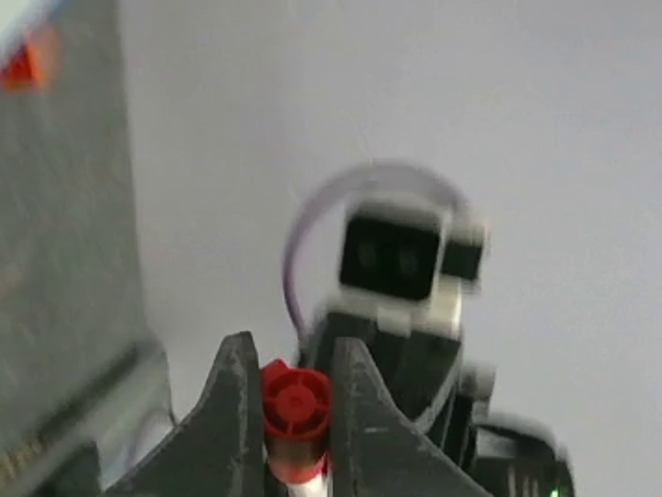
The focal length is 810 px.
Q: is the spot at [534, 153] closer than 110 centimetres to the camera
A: yep
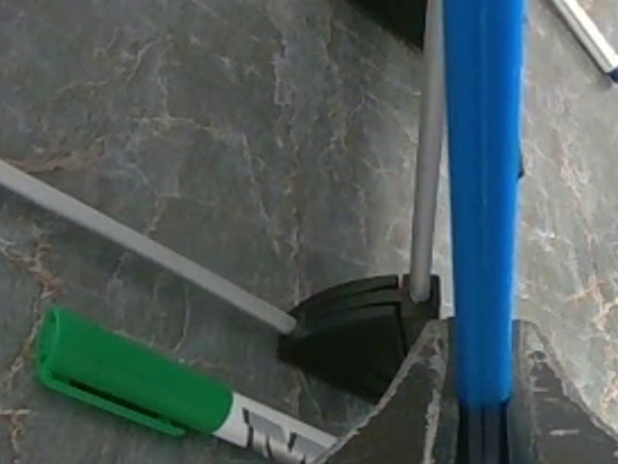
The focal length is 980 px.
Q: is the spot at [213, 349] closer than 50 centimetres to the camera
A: yep
